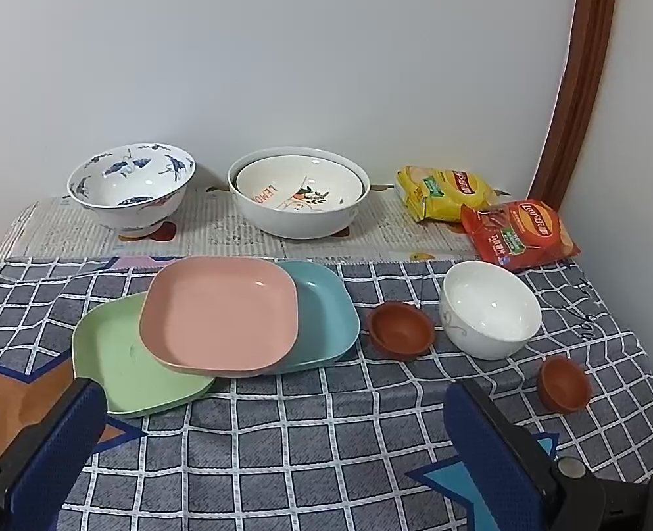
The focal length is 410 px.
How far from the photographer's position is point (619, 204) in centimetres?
59.1

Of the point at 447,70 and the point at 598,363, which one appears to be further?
the point at 447,70

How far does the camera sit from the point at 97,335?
0.363m

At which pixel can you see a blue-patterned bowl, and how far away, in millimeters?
(132, 188), 551 millimeters

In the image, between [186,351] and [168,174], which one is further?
[168,174]

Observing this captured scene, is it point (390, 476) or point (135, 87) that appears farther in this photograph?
point (135, 87)

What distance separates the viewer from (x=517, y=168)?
74.6 cm

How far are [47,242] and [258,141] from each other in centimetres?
35.4

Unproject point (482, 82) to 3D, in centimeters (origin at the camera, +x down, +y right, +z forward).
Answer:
(-31.3, 27.9, 61.7)

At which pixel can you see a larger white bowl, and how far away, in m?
(300, 195), 0.608 m

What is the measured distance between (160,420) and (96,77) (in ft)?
1.583

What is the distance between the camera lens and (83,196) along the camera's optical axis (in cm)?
48.1

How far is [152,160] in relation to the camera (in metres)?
0.555

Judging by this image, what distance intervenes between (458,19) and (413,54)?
0.102 metres

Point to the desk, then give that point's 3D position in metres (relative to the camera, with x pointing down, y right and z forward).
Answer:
(283, 501), at (0.185, -0.029, 0.279)

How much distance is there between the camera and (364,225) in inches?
23.16

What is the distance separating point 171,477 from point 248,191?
402 millimetres

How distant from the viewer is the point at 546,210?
0.561 meters

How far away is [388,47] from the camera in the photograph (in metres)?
0.553

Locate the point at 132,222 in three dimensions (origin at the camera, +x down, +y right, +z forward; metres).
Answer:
(-0.054, -0.239, 0.459)
